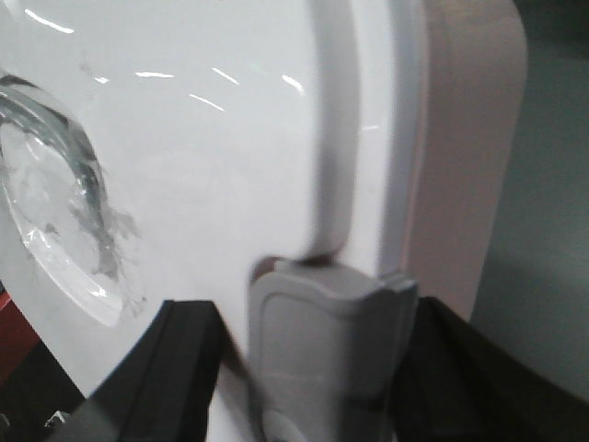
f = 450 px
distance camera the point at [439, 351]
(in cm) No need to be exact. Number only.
9
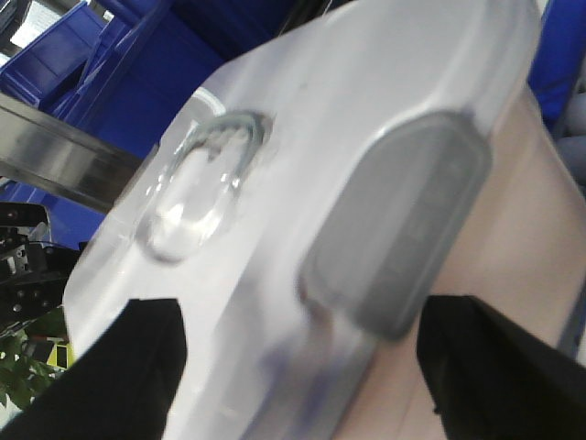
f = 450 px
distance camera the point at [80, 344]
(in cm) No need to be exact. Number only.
24
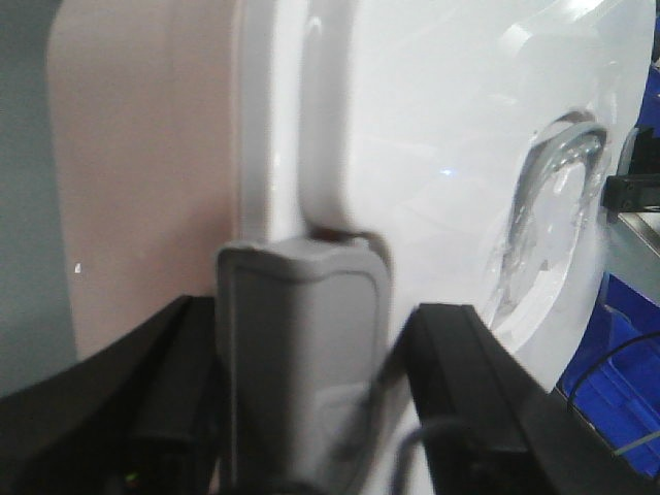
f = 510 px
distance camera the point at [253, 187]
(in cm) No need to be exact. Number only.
9
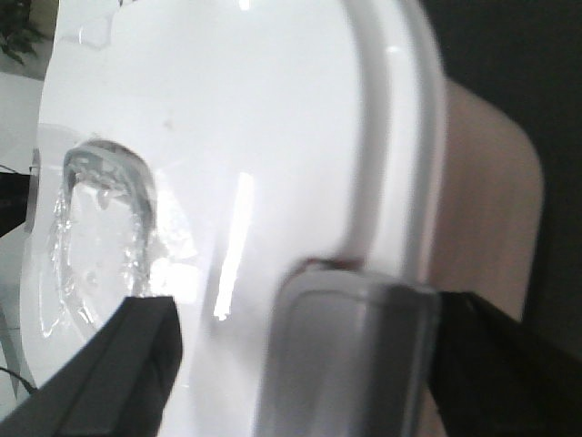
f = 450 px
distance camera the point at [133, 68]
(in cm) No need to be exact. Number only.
19
